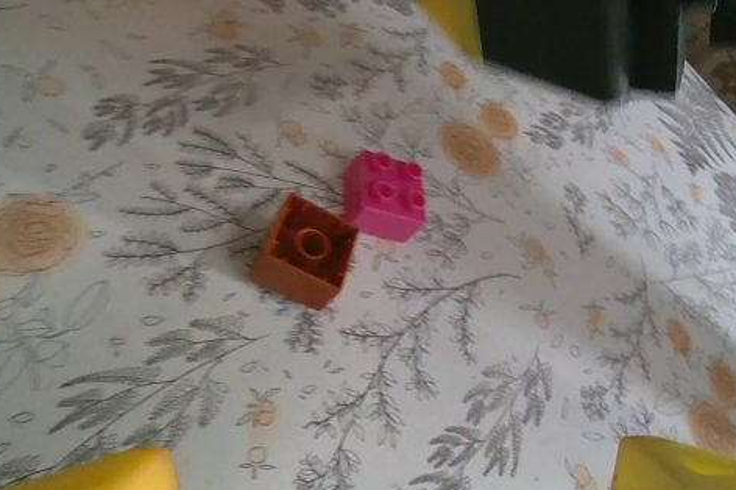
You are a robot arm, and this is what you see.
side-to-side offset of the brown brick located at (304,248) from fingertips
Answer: 3.3 centimetres left
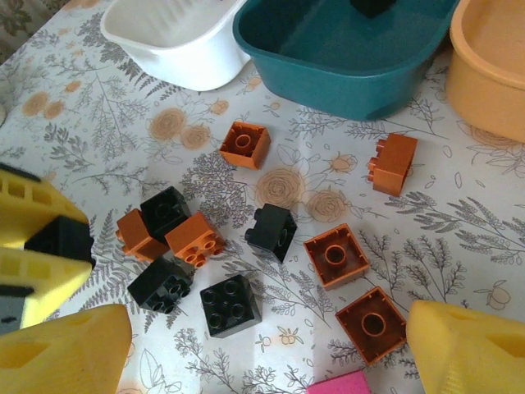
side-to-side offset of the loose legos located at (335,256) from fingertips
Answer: 4.6 centimetres right
